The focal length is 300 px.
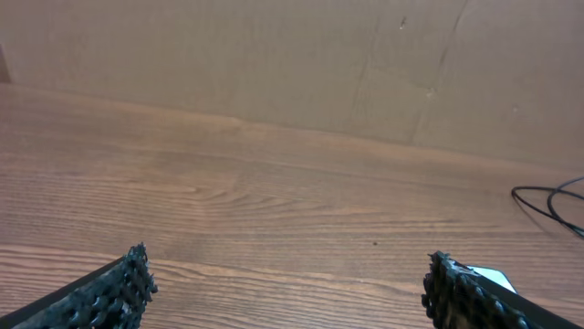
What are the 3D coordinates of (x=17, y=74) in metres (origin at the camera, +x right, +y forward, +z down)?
(-0.515, 0.551, -0.171)

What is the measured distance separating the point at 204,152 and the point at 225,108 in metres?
0.156

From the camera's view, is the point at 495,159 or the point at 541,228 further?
the point at 495,159

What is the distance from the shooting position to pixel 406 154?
592 mm

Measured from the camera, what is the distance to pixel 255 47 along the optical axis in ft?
1.771

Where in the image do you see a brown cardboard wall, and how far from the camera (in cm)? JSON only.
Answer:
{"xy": [273, 63], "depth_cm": 55.4}

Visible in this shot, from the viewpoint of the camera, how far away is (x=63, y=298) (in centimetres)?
6.4

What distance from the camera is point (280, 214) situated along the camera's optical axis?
0.372 m

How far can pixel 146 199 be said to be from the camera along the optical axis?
0.353 metres

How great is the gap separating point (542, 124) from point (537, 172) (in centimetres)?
10.3

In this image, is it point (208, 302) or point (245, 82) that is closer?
point (208, 302)

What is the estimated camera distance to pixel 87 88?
0.566 meters

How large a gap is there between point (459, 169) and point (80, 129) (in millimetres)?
674

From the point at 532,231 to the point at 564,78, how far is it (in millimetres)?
363

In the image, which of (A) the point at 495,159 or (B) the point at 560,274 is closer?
(B) the point at 560,274

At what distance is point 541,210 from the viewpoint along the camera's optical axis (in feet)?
1.483

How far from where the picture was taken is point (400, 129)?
62.8 cm

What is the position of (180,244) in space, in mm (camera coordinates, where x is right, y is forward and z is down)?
(-116, 304, 81)
